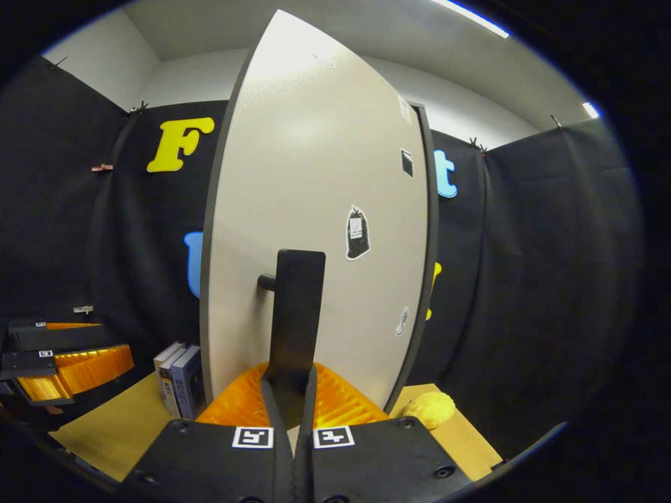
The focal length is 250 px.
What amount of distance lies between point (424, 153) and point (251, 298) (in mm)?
399

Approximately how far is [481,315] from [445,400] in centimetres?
50.4

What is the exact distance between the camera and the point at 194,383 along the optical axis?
1.593 feet

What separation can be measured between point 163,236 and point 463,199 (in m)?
1.29

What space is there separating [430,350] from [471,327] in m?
0.23

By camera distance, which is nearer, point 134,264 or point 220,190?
point 220,190

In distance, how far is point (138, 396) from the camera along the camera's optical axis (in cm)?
45.1

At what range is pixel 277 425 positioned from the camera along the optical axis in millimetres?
67

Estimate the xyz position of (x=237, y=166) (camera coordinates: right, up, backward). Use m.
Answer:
(-0.058, 0.060, -0.128)

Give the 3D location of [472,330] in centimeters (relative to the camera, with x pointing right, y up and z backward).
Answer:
(65.4, -39.5, -92.0)

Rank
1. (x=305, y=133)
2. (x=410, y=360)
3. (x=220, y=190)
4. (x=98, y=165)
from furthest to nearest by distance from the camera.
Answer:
(x=98, y=165) → (x=410, y=360) → (x=305, y=133) → (x=220, y=190)

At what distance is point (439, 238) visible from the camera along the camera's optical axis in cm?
96.1

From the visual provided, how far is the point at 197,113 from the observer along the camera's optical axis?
730 mm

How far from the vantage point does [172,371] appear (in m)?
0.43

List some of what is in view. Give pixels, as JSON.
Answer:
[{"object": "cabinet door", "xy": [318, 205]}]

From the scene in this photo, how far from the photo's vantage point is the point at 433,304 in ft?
3.11

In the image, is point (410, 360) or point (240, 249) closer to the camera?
point (240, 249)

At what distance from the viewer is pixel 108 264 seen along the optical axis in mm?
653
